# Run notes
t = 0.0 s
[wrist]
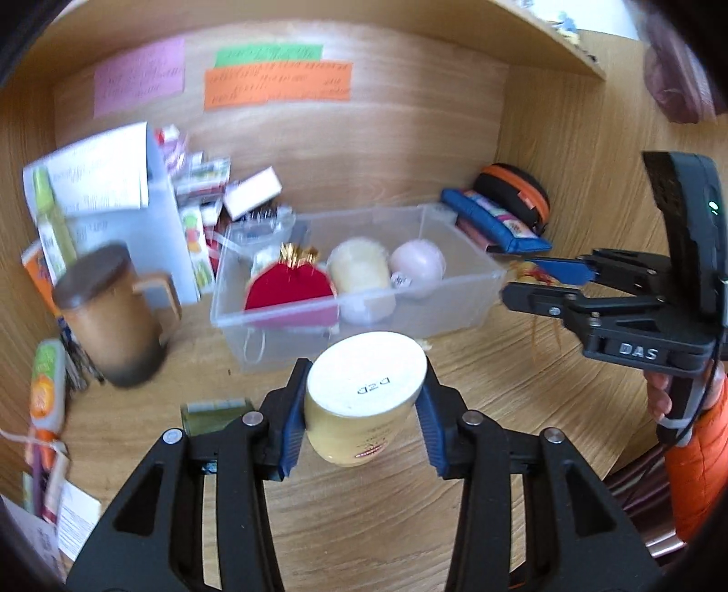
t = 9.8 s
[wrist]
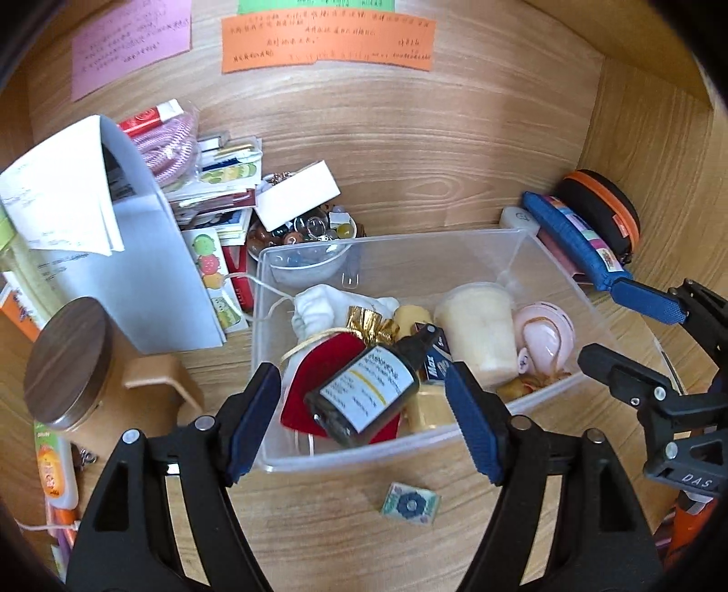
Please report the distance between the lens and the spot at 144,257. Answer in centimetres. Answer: 15.2cm
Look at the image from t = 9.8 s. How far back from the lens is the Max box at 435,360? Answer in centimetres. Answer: 17.9cm
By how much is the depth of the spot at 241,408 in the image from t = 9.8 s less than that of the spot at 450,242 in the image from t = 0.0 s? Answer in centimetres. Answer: 23.5cm
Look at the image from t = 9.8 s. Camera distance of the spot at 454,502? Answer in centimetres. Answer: 14.8cm
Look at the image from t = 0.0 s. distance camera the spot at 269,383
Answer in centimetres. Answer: 22.3cm
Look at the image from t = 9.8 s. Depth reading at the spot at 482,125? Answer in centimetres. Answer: 27.7cm
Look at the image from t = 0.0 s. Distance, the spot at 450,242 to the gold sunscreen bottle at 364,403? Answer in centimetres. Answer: 27.2cm
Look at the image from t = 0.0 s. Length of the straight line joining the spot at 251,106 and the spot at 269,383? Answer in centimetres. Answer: 34.4cm
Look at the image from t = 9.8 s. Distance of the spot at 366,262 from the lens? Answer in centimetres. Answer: 24.0cm
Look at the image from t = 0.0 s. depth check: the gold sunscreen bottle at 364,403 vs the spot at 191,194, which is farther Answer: The spot at 191,194
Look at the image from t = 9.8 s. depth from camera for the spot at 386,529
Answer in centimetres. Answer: 13.5cm
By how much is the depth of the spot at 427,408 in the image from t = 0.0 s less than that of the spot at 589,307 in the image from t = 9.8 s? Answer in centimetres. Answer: 8.8cm
